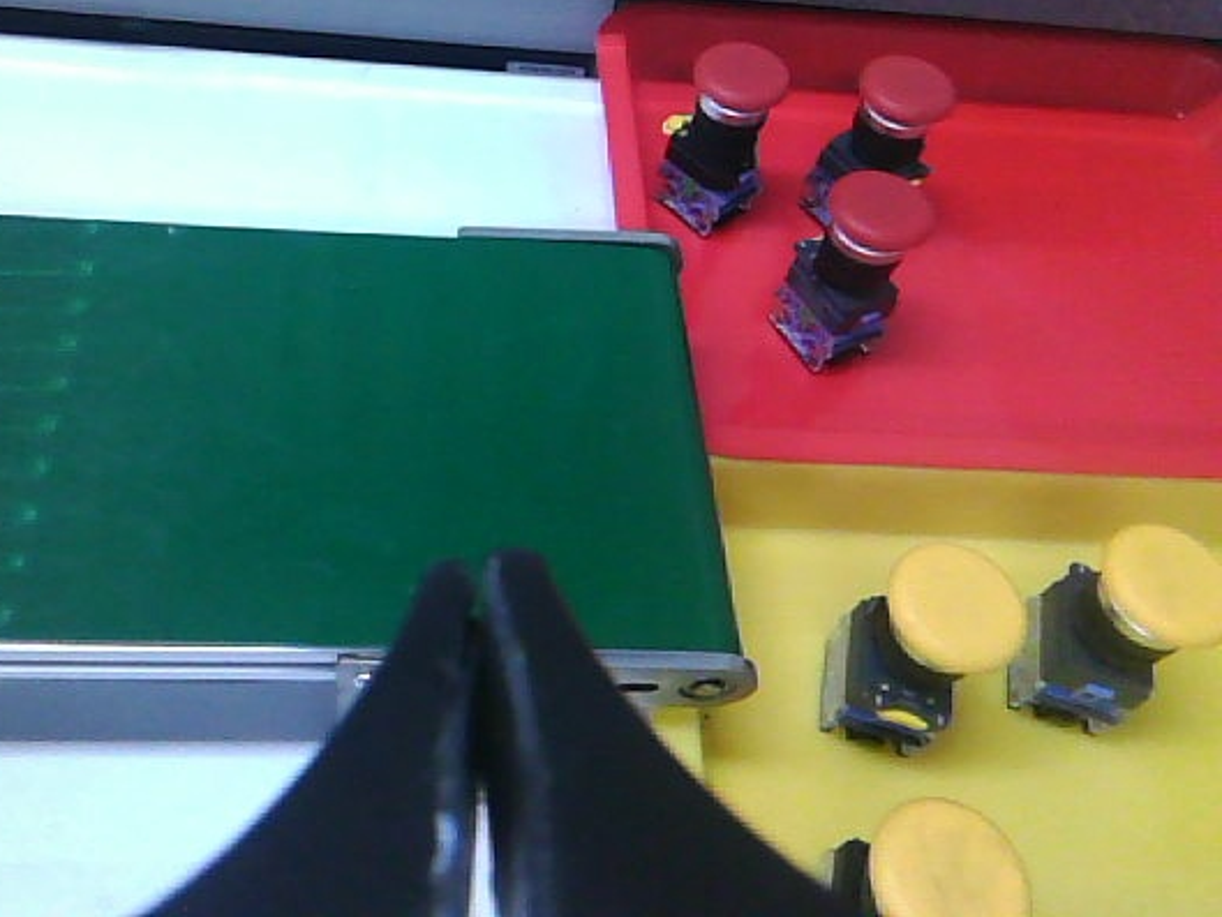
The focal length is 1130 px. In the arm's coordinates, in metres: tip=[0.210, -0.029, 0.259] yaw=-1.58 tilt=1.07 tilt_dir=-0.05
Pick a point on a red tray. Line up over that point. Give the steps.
Red tray: at (1084, 340)
Spot straight below the gripper: below the image
Offset right in the image ≈ 0.262 m
Offset up in the image ≈ 0.253 m
Image right, in the arm's axes = (cos(yaw), sin(yaw)) = (cos(-1.58), sin(-1.58)) = (-0.009, -1.000)
Image up, in the arm's axes = (-sin(yaw), cos(yaw)) = (1.000, -0.009)
Move = offset right * image right + offset up * image up = 0.262 * (-0.009, -1.000) + 0.253 * (1.000, -0.009) = (0.251, -0.264) m
Goal = tip + move = (0.210, -0.029) + (0.251, -0.264) = (0.461, -0.293) m
Distance to move = sqrt(0.251^2 + (-0.264)^2) = 0.364 m
Lined up to begin with (within 0.02 m)? 0.364 >= 0.02, so no
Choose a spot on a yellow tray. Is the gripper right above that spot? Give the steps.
Yellow tray: at (784, 573)
Spot straight below the gripper: below the image
Offset right in the image ≈ 0.117 m
Offset up in the image ≈ 0.143 m
Image right, in the arm's axes = (cos(yaw), sin(yaw)) = (cos(-1.58), sin(-1.58)) = (-0.009, -1.000)
Image up, in the arm's axes = (-sin(yaw), cos(yaw)) = (1.000, -0.009)
Move = offset right * image right + offset up * image up = 0.117 * (-0.009, -1.000) + 0.143 * (1.000, -0.009) = (0.142, -0.118) m
Goal = tip + move = (0.210, -0.029) + (0.142, -0.118) = (0.352, -0.147) m
Distance to move = sqrt(0.142^2 + (-0.118)^2) = 0.185 m
Lined up (within 0.02 m)? 0.185 >= 0.02, so no
